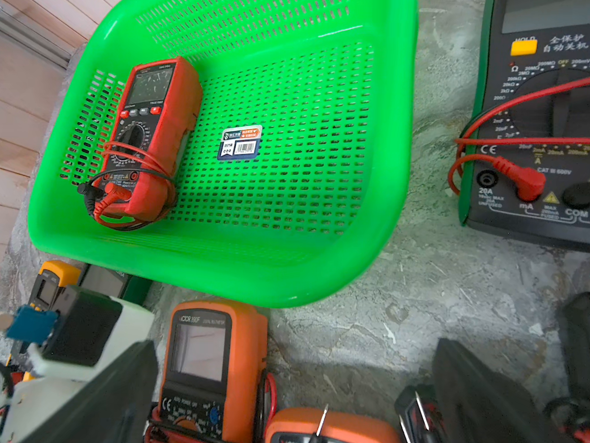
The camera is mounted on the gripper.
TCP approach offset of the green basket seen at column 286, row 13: 0.27 meters
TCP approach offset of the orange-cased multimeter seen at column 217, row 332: 0.09 meters
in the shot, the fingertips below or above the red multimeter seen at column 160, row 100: Below
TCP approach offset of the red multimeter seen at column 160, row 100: 0.27 meters
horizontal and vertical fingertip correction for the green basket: Left by 0.01 meters, up by 0.10 meters
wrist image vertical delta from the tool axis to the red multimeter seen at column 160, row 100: Up by 0.02 meters
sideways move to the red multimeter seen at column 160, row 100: Left by 0.15 meters
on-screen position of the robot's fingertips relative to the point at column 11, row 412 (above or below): Above
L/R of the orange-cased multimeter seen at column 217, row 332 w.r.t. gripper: Left
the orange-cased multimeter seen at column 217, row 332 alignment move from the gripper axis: Left by 0.06 meters, down by 0.09 meters
